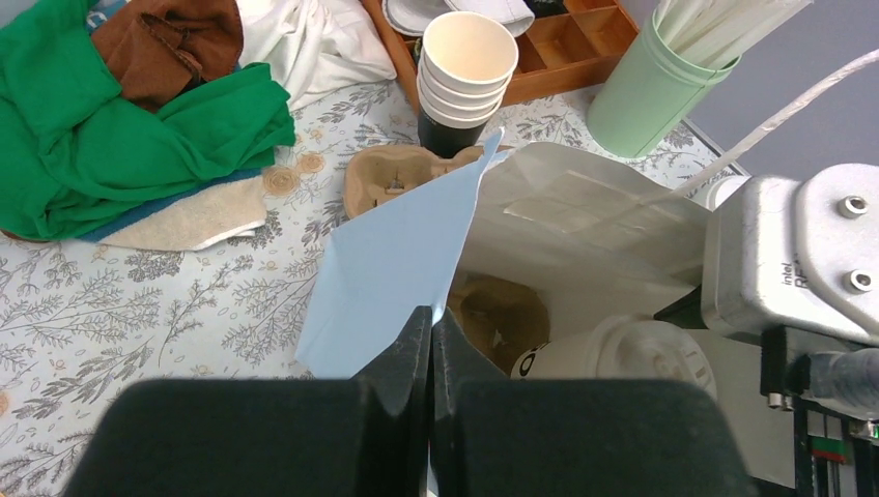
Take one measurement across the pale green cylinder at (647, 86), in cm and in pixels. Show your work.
Actual span: about 9.7 cm
Edge pixels: (617, 66), (687, 113)
Apparent span = sqrt((687 - 617)^2 + (113 - 66)^2) = 84 px
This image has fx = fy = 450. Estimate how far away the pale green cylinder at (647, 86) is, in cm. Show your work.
Depth = focal length * actual span / apparent span = 450 * 9.7 / 84 = 52.0 cm
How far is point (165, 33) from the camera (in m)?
0.390
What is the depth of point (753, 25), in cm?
44.0
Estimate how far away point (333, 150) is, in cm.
52.4
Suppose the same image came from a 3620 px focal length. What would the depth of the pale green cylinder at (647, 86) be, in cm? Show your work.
Depth = focal length * actual span / apparent span = 3620 * 9.7 / 84 = 418.0 cm
